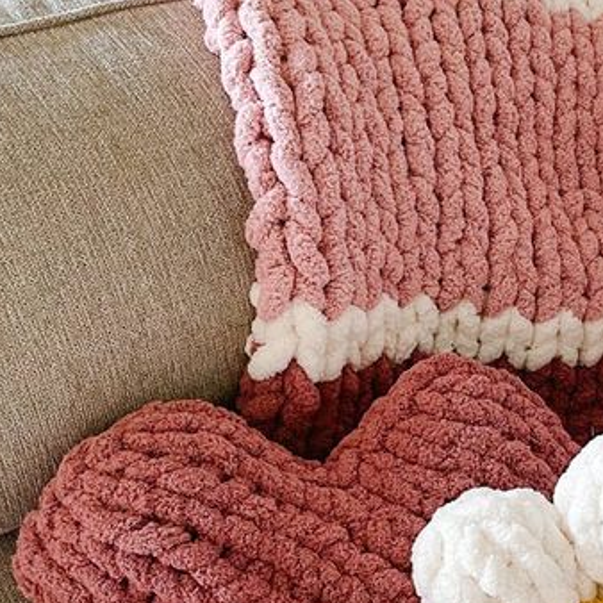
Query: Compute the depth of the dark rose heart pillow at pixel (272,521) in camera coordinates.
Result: Around 153 centimetres.
